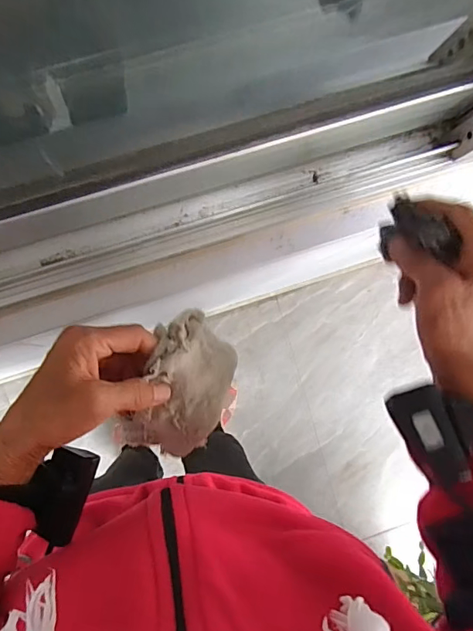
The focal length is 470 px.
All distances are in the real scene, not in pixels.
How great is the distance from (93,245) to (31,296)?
68 millimetres

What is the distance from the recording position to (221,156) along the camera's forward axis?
354mm

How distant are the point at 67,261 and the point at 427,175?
12.92 inches

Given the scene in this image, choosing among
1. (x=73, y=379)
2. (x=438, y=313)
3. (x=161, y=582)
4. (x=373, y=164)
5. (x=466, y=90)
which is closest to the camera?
(x=161, y=582)

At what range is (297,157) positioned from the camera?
43.7 cm

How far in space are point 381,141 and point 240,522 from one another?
0.346 m

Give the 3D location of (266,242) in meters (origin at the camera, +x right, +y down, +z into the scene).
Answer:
(0.024, -0.064, 0.450)

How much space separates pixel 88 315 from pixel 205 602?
0.261m

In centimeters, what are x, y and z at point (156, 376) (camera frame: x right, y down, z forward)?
(-5.5, 4.2, 30.9)

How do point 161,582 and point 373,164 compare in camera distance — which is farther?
point 373,164

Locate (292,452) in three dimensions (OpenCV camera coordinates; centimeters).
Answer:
(16.4, 41.7, 138.0)

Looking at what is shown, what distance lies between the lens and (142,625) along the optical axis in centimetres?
21.8

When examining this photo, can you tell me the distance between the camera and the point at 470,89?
16.02 inches

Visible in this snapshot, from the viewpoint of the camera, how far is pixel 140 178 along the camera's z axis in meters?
0.338

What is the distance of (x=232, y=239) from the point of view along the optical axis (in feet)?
1.434

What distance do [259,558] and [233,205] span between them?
284 mm

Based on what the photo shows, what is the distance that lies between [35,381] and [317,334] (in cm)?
119.6

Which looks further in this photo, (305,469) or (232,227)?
(305,469)

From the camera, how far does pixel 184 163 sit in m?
0.347

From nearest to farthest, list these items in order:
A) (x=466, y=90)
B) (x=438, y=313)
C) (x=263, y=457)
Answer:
1. (x=438, y=313)
2. (x=466, y=90)
3. (x=263, y=457)

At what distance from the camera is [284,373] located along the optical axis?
139.1 centimetres

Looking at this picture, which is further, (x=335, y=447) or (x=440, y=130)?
(x=335, y=447)

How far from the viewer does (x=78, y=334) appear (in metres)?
0.296
